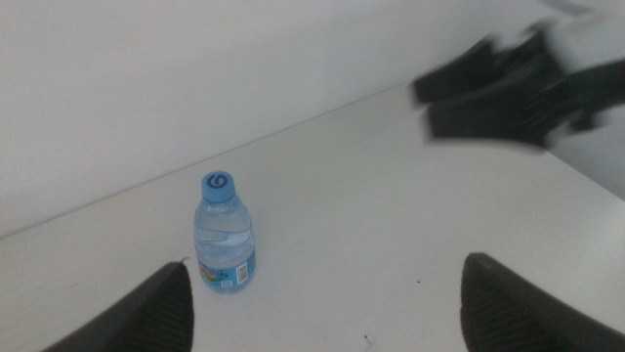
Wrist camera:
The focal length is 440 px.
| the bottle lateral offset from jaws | 3.7 inches to the left |
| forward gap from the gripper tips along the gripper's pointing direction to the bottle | 12.1 inches |
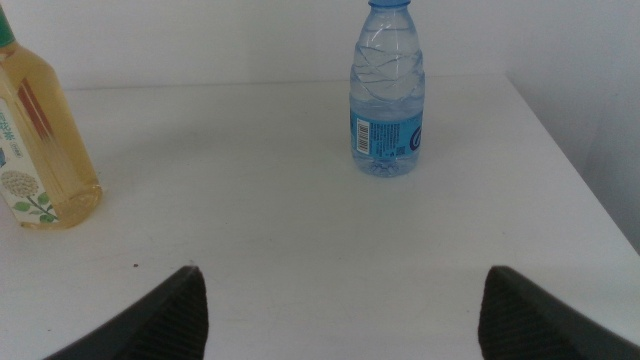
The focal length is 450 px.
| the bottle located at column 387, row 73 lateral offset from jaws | 1.8 inches to the right |
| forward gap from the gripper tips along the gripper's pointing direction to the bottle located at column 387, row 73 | 10.6 inches |
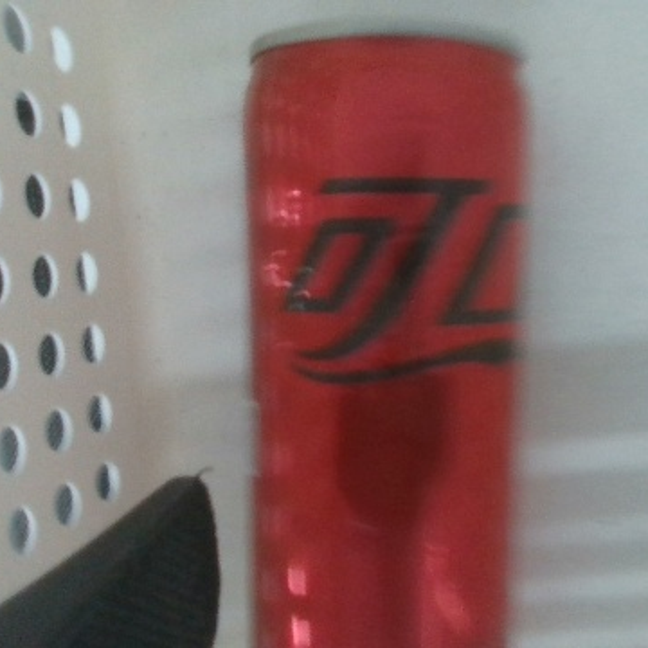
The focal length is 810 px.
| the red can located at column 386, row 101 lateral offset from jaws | 0.5 inches to the left |
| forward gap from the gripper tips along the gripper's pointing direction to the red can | 2.6 inches |
